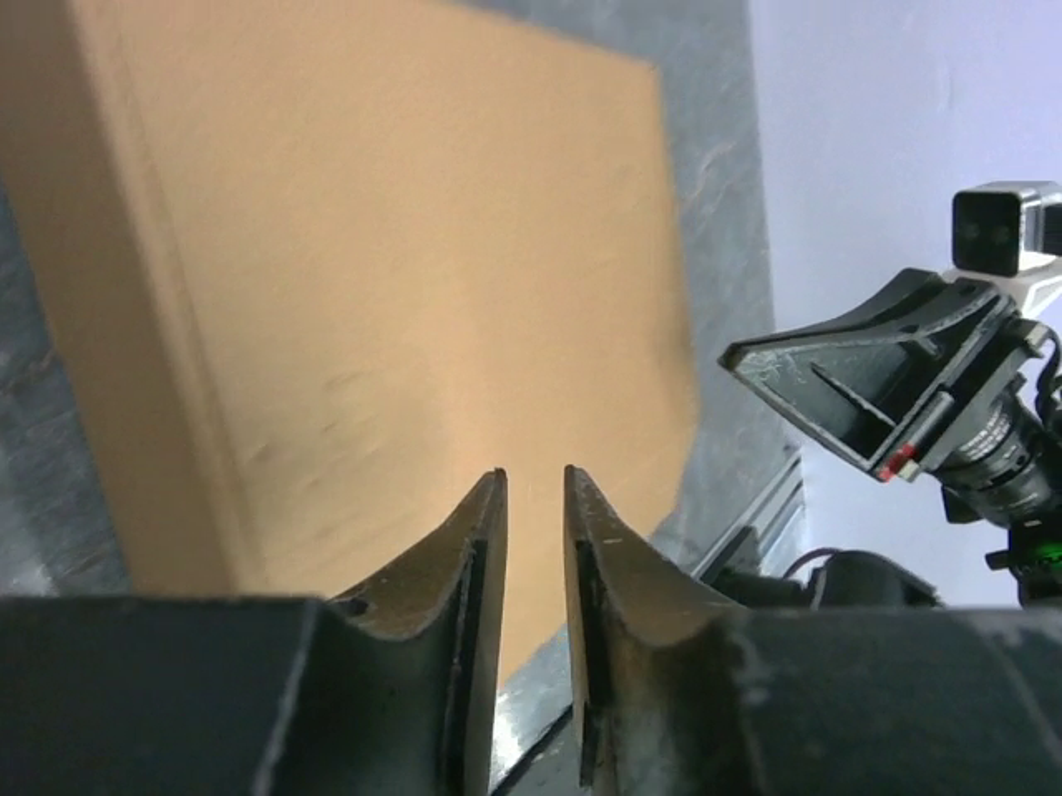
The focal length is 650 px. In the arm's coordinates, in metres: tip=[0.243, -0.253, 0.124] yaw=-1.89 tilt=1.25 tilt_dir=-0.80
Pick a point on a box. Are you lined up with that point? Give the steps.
Box: at (352, 244)
Where the gripper would land if lowered vertically: (392, 481)
Gap right in the picture ≈ -0.019 m
Gap up in the picture ≈ 0.061 m
Picture right, in the arm's axes = (cos(yaw), sin(yaw)) = (cos(-1.89), sin(-1.89)) = (-0.314, -0.949)
Picture up, in the arm's axes = (-sin(yaw), cos(yaw)) = (0.949, -0.314)
Move = gap right · picture right + gap up · picture up = -0.019 · (-0.314, -0.949) + 0.061 · (0.949, -0.314) = (0.064, -0.001) m
Goal = tip + move = (0.243, -0.253) + (0.064, -0.001) = (0.307, -0.254) m
Length of the move = √(0.064² + (-0.001)²) = 0.064 m
Lined up (within 0.02 m)? 0.064 ≥ 0.02, so no
